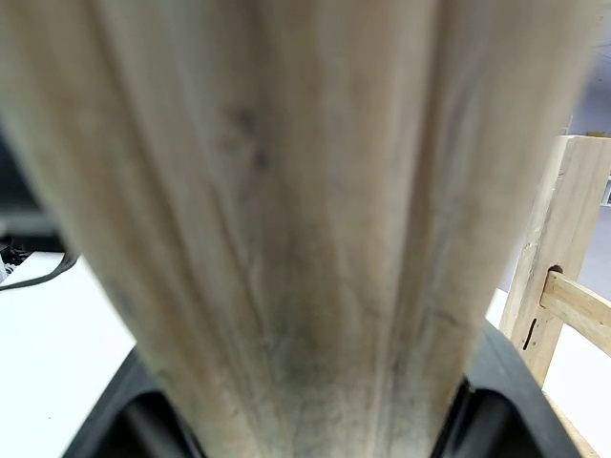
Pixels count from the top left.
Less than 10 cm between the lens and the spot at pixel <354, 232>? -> yep
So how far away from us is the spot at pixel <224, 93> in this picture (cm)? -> 4.1
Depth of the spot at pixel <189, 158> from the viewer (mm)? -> 44
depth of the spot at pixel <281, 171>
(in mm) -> 45
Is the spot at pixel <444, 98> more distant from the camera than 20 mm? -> yep
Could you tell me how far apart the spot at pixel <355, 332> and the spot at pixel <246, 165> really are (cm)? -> 3.6
